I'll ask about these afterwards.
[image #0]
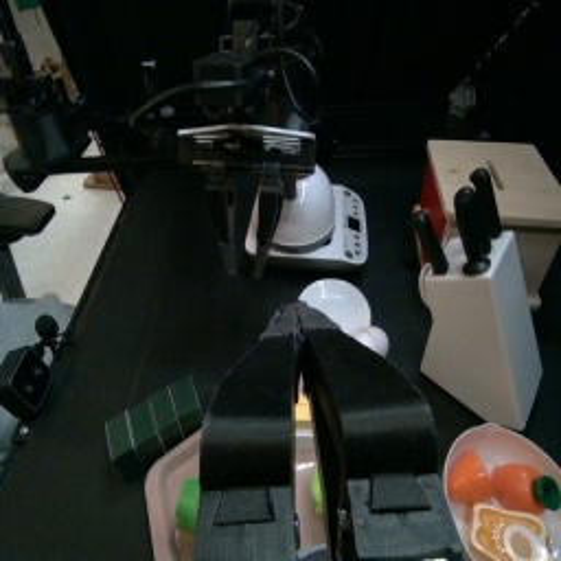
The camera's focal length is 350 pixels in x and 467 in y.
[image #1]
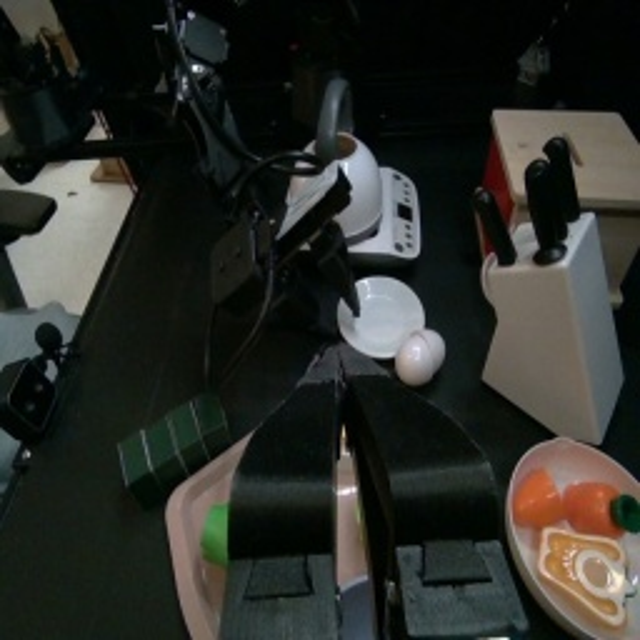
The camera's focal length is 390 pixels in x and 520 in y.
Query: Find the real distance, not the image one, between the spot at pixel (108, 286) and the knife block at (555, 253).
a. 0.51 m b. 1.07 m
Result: a
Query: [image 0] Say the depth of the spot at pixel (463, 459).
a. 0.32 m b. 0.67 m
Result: a
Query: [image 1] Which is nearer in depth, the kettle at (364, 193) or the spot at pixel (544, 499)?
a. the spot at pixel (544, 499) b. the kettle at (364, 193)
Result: a
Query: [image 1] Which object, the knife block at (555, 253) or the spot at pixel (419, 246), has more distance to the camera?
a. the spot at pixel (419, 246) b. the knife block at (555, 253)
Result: a
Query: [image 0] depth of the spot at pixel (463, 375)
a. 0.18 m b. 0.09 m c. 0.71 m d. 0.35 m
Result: d
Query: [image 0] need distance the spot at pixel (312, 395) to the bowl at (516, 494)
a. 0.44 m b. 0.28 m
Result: b
